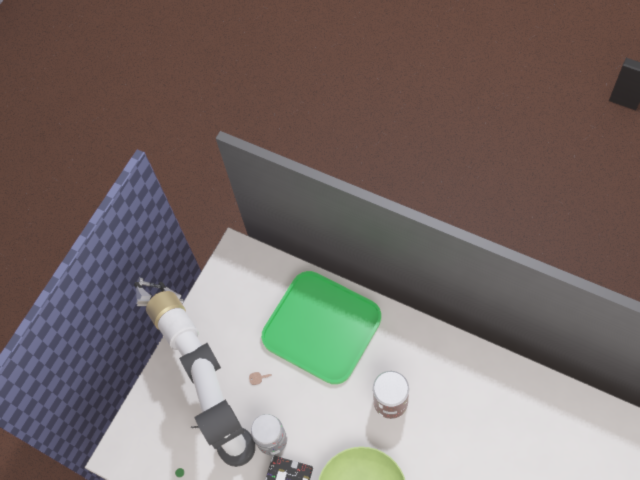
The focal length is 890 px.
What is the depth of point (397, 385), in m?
1.79
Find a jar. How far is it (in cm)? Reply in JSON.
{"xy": [269, 434], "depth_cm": 177.3}
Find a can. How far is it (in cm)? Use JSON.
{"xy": [390, 394], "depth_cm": 178.6}
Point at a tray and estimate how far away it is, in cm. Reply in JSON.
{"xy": [321, 327], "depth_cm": 197.0}
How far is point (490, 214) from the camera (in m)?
2.84
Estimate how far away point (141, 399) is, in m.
1.93
